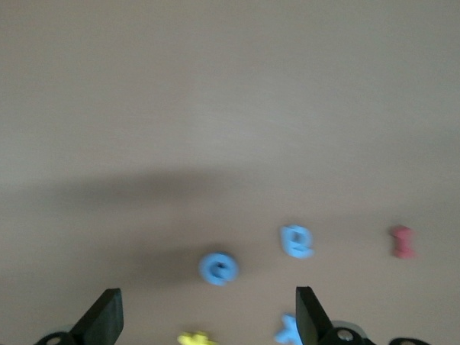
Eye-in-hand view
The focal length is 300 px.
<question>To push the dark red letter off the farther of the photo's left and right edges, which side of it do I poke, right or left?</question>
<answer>Right.</answer>
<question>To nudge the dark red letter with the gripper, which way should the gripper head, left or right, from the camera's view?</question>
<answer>Right.</answer>
